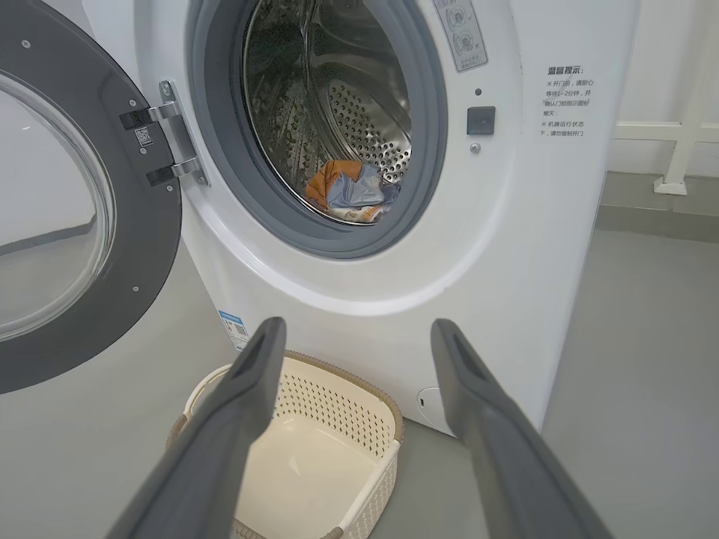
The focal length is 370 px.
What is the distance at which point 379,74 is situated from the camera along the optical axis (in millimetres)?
618

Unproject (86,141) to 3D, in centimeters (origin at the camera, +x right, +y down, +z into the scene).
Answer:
(-30.9, -14.5, 39.1)

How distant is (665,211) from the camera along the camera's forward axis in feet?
2.702

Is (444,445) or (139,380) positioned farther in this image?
(139,380)

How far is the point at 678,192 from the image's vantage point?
2.802 ft

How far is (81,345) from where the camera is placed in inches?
17.85

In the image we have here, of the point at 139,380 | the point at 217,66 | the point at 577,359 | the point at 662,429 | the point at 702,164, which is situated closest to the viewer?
the point at 217,66

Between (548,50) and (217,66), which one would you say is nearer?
(548,50)

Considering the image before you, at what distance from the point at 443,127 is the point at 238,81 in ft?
0.986

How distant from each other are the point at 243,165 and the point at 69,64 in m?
0.213

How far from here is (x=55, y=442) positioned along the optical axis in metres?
0.618

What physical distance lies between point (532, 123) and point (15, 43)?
0.482 m

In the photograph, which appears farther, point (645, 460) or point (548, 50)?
point (645, 460)

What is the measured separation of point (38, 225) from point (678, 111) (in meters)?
1.193

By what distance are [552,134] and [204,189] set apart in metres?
0.449

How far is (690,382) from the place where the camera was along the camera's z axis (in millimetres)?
554

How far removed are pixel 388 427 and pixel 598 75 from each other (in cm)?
42.0

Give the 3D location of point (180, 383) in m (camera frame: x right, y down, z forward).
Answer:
(-0.353, 0.224, 0.697)

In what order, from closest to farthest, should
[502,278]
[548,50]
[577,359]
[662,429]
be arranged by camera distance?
1. [548,50]
2. [502,278]
3. [662,429]
4. [577,359]

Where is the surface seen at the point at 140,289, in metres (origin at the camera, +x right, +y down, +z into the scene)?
(-0.301, 0.027, 0.485)

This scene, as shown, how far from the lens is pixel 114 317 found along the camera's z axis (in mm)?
471

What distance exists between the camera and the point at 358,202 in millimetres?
522

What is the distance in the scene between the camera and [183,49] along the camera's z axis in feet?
1.322
